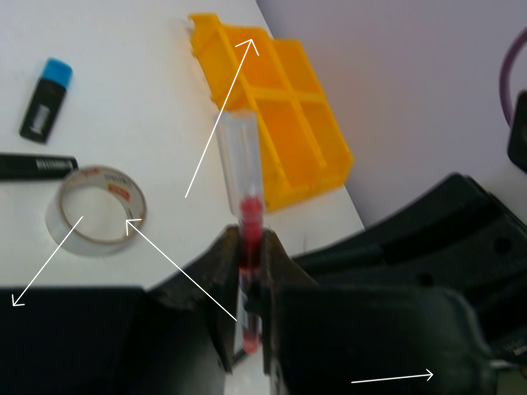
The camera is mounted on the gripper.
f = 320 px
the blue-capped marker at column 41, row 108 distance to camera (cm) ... 33.7
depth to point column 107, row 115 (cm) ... 40.1
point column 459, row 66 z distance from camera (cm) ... 59.7
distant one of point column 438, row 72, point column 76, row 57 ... point column 438, row 72
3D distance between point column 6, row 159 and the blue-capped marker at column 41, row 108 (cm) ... 7.2
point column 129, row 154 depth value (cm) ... 40.3
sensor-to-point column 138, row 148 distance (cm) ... 41.6
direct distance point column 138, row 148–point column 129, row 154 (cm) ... 1.8
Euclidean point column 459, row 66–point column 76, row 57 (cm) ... 63.7
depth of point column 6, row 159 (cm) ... 29.6
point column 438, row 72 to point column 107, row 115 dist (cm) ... 59.4
